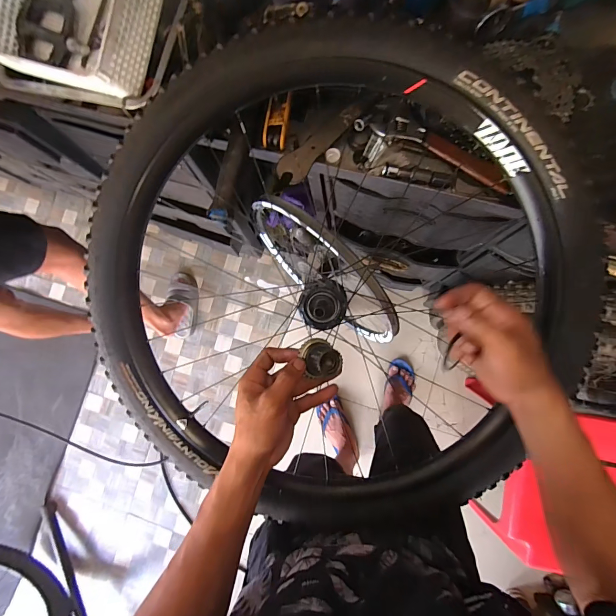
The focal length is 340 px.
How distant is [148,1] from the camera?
17.52 inches

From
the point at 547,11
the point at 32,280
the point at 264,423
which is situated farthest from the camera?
the point at 32,280

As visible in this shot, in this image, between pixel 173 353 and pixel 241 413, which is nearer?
pixel 241 413

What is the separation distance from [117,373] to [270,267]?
36.50 inches

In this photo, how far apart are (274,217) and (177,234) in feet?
1.272

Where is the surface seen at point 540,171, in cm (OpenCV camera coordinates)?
(28.6, -16.7, 42.2)

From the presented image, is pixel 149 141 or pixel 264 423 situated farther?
pixel 149 141

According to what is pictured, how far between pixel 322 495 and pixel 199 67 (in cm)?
64.8

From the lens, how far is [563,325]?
1.514 ft

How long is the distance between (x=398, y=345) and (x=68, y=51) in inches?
46.46

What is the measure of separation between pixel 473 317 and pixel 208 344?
1.215m

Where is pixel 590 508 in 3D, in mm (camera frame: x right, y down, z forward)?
(264, 187, 321)

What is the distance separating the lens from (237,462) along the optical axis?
0.361 meters

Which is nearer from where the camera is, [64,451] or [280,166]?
[280,166]

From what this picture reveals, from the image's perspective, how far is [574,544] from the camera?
1.078ft

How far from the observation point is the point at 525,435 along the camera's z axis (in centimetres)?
36.8

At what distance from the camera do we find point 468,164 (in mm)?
491

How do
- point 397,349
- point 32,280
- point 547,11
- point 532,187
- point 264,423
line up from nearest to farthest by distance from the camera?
1. point 264,423
2. point 532,187
3. point 547,11
4. point 397,349
5. point 32,280

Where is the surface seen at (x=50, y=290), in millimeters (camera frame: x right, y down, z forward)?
(-1128, -78, 1502)

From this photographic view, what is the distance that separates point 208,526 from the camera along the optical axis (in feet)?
1.150

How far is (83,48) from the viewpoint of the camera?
49.2cm

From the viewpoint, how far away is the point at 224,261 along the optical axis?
4.652 feet

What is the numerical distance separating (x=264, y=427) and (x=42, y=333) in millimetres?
1124
